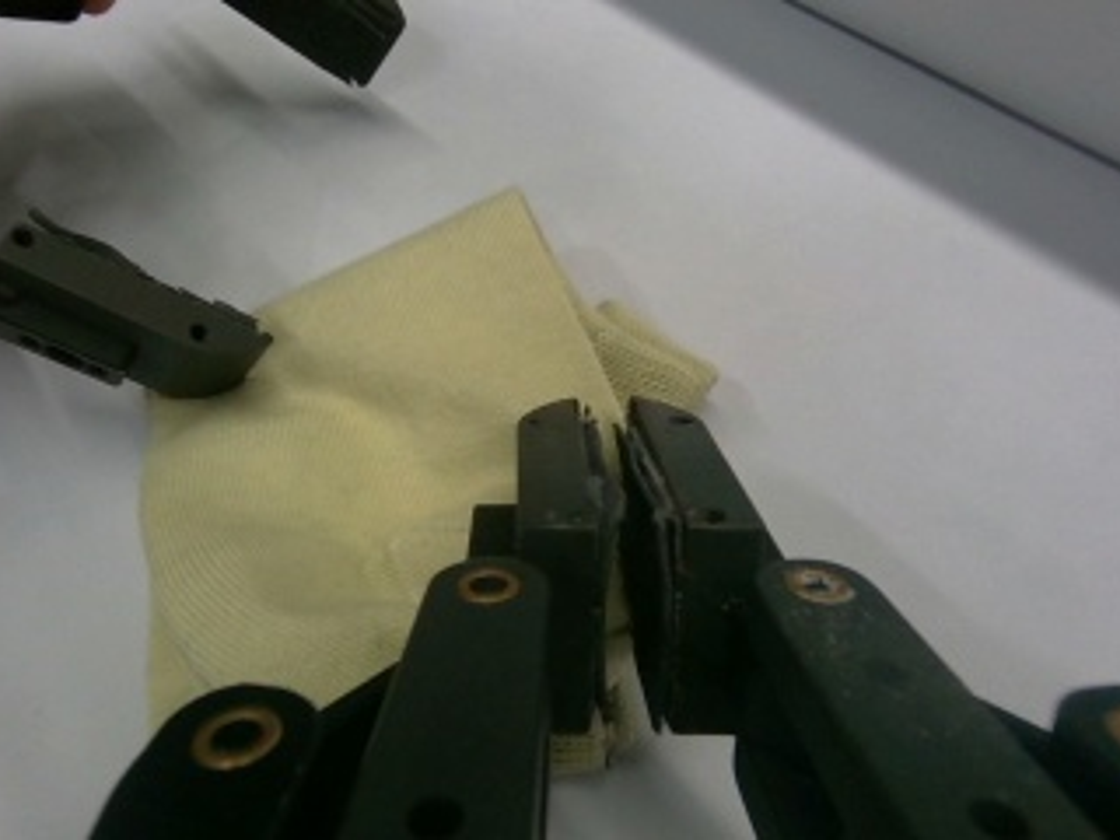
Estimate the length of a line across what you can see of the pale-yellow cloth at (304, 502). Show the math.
True span ≈ 7.4 cm
Opposite edges: (154, 630), (566, 283)
Apparent span = √((566 - 154)² + (630 - 283)²) = 539 px
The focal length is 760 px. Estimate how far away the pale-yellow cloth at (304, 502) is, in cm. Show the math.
Depth = focal length × true span / apparent span = 760 × 7.4 / 539 = 10.4 cm
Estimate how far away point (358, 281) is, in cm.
12.5
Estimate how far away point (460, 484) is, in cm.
10.2
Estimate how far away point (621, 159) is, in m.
0.17
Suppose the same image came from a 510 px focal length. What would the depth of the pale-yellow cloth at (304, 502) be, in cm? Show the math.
Depth = focal length × true span / apparent span = 510 × 7.4 / 539 = 7.0 cm
